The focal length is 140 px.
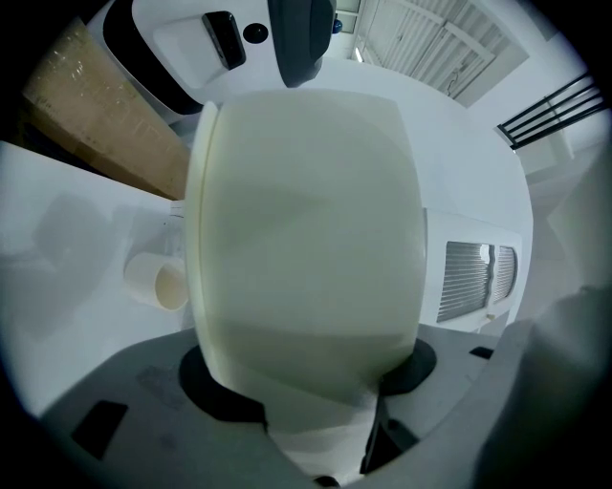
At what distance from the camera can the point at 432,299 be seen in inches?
8.46

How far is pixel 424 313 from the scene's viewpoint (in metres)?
0.214

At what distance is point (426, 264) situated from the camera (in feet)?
0.703

